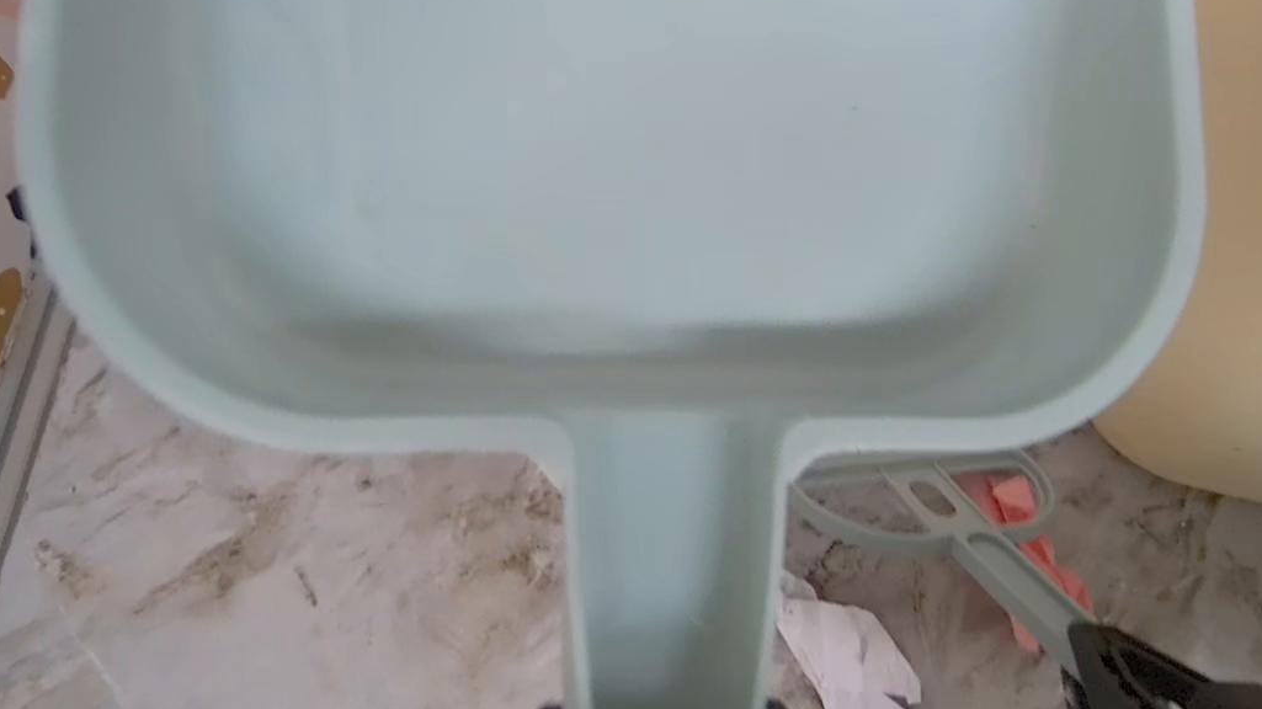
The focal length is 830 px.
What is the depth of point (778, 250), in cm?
10.9
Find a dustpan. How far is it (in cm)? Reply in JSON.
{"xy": [611, 107], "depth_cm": 10.7}
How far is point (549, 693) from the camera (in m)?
0.32
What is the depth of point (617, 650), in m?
0.08
